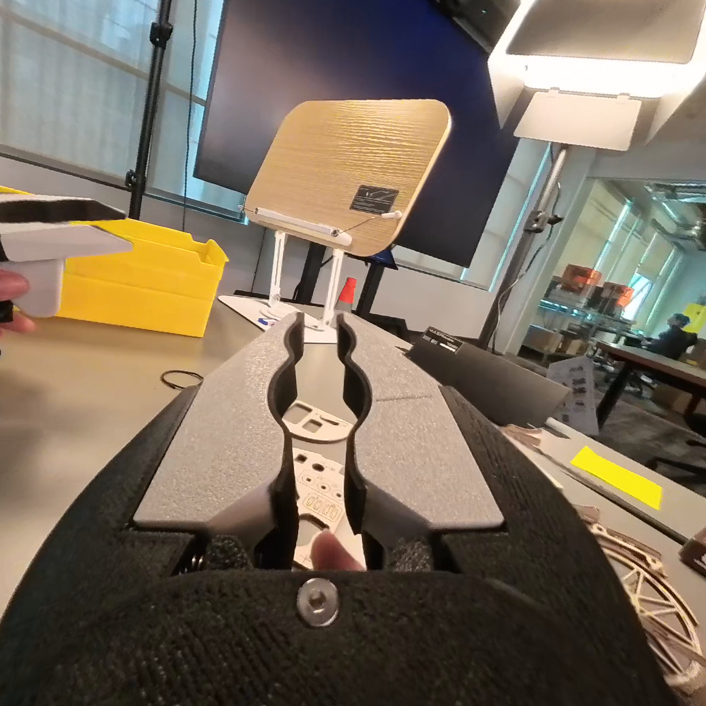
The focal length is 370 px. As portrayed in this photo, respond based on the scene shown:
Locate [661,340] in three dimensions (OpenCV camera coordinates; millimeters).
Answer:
(3947, -172, 5117)

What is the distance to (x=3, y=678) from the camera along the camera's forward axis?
0.043m

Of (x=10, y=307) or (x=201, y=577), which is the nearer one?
(x=201, y=577)

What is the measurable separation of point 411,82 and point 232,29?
0.784 metres

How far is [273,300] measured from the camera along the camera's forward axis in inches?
27.46

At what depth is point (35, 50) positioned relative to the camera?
1.864m

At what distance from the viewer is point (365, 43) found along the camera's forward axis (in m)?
1.426

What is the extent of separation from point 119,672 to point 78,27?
310.0cm

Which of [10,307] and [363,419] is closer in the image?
[363,419]

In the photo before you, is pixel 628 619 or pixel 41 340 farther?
pixel 41 340

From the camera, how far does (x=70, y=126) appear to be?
81.11 inches

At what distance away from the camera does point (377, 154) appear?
54.5 centimetres

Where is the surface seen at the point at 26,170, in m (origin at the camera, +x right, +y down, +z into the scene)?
(-1.947, -1.086, 1.990)

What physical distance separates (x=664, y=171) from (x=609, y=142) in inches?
193.29

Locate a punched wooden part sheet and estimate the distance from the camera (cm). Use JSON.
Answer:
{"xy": [312, 424], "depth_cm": 32.6}

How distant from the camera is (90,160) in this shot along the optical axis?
217.1 cm

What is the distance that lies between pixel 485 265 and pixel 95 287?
17.170 feet

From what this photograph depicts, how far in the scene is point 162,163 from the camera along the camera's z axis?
7.851ft
